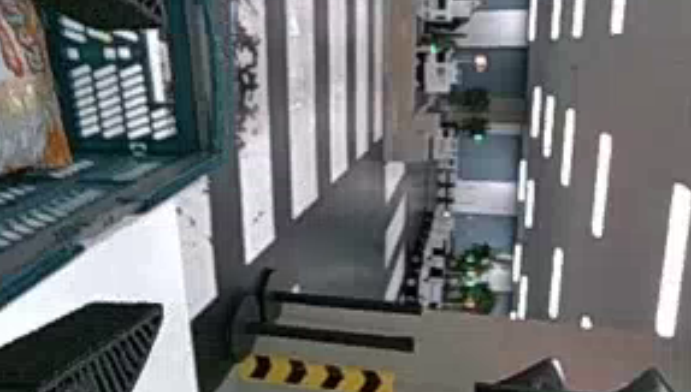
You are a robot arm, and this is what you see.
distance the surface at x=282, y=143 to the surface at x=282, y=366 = 1.28 metres
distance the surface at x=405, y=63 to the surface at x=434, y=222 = 5.59 metres
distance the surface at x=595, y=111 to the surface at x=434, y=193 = 6.12 metres
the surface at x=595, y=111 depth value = 6.57 metres
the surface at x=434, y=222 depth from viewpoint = 12.00 metres
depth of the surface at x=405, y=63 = 7.11 metres
